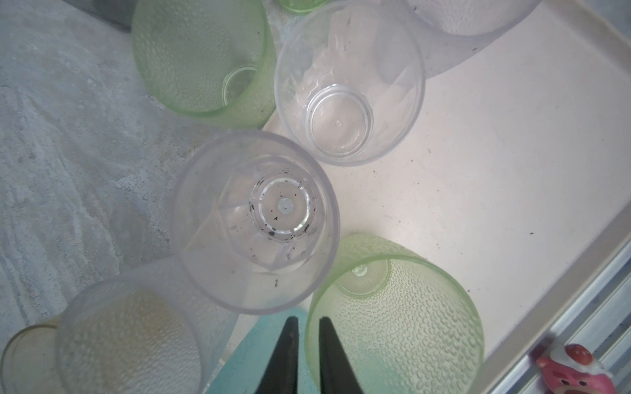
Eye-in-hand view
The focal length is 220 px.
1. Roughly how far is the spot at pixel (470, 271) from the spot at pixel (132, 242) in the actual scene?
Looks like 0.309 meters.
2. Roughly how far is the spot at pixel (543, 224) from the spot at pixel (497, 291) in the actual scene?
Looks like 0.063 meters.
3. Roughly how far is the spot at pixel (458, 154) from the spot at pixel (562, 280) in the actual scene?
Looks like 0.128 meters.
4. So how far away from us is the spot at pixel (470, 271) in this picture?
Depth: 0.187 meters.
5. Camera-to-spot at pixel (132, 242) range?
Looks like 0.213 meters.
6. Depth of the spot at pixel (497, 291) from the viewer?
About 0.187 meters.
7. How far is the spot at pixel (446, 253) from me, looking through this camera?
Estimated at 0.188 meters.
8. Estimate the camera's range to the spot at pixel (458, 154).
Maybe 0.180 meters.
